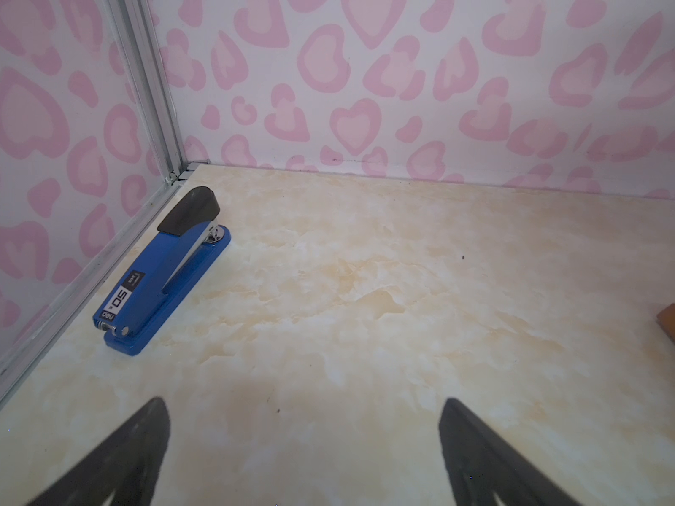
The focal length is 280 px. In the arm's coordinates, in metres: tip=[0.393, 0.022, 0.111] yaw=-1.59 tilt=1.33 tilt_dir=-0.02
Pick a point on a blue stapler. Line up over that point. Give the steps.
Blue stapler: pixel (165, 276)
Where the gripper would land: (294, 496)
Error right in the picture ≈ -0.111 m
Error up in the picture ≈ 0.133 m
Picture right, in the arm's axes = (cos(yaw), sin(yaw)) = (cos(-1.59), sin(-1.59)) = (-0.019, -1.000)
Picture up, in the arm's axes = (-sin(yaw), cos(yaw)) = (1.000, -0.019)
Move = error right × picture right + error up × picture up = -0.111 × (-0.019, -1.000) + 0.133 × (1.000, -0.019) = (0.135, 0.108) m
New position = tip + move = (0.393, 0.022) + (0.135, 0.108) = (0.528, 0.130) m
Distance to move = √(0.135² + 0.108²) = 0.173 m
Lined up before the move (within 0.02 m)? 0.173 ≥ 0.02, so no
